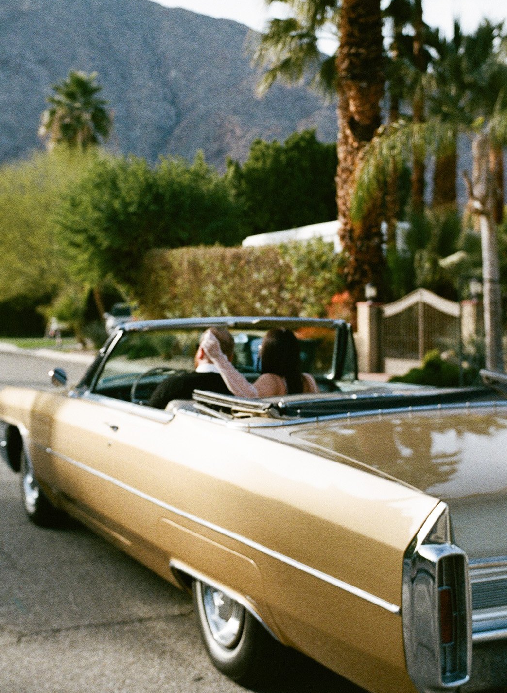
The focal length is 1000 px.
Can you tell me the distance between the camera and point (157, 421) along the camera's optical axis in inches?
169

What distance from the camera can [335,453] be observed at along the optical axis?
3.23 m

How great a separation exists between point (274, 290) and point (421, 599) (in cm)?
2045

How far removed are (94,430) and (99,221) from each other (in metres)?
22.4

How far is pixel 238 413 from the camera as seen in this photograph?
3.84m

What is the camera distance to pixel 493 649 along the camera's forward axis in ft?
8.97

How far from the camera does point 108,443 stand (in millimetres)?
4720

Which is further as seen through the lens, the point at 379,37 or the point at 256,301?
the point at 256,301

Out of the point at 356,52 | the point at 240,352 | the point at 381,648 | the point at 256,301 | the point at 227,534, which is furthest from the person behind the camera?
the point at 256,301

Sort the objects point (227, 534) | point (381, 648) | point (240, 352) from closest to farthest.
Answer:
point (381, 648) < point (227, 534) < point (240, 352)

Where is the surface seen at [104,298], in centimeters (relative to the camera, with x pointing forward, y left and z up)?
(3400, 512, 164)

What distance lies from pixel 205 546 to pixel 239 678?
20.4 inches

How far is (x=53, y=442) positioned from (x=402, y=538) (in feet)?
10.6

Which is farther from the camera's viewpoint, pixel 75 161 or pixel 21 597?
pixel 75 161

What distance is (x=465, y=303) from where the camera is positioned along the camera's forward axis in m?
17.6

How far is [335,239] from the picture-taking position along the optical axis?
879 inches

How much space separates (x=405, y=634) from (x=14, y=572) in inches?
125

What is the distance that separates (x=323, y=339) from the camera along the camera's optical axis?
6.68 m

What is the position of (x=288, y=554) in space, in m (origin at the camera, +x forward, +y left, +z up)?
(3.14, -0.11, -0.65)

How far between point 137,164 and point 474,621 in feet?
86.4

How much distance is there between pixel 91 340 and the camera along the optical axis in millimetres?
31880

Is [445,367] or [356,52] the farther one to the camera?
[356,52]

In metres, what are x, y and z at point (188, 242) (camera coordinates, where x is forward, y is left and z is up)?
(27.76, 1.81, 2.92)
